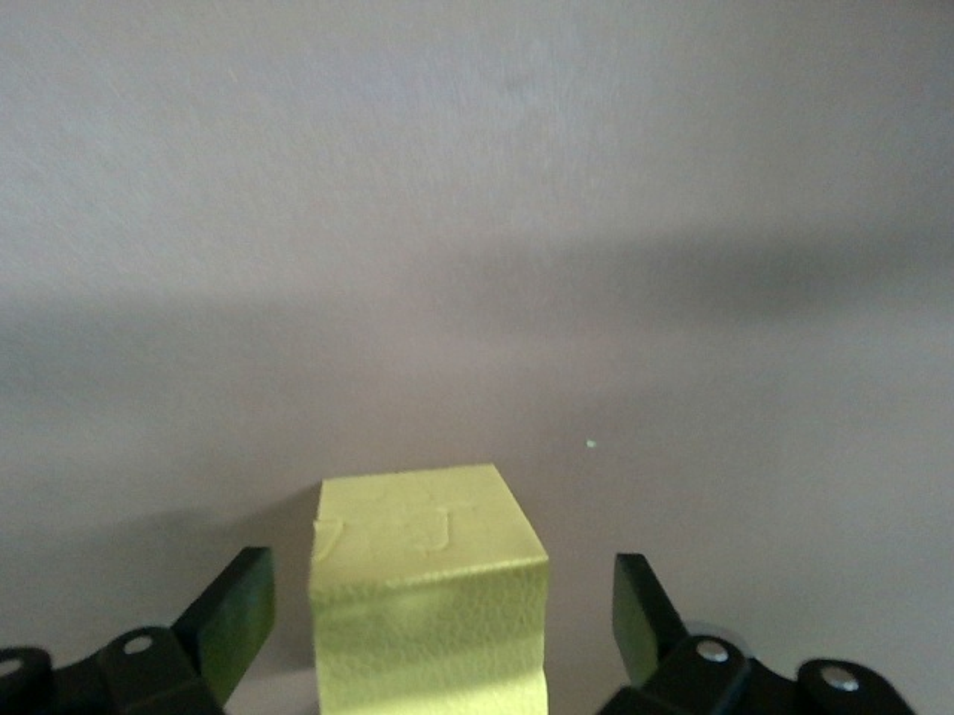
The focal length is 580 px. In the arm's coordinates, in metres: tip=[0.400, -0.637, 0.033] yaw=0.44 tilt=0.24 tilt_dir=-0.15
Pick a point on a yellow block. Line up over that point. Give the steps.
Yellow block: pixel (428, 587)
Where the gripper would land: (445, 582)
Offset right in the picture ≈ -0.006 m
Offset up in the picture ≈ 0.013 m
Picture right, in the arm's axes = (cos(yaw), sin(yaw)) = (cos(0.44), sin(0.44)) = (0.905, 0.426)
Picture up, in the arm's axes = (-sin(yaw), cos(yaw)) = (-0.426, 0.905)
Move = offset right × picture right + offset up × picture up = -0.006 × (0.905, 0.426) + 0.013 × (-0.426, 0.905) = (-0.011, 0.009) m
Goal = tip + move = (0.400, -0.637) + (-0.011, 0.009) = (0.389, -0.628) m
Length of the move = √((-0.011)² + 0.009²) = 0.014 m
Lined up to begin with (within 0.02 m)? 0.014 < 0.02, so yes
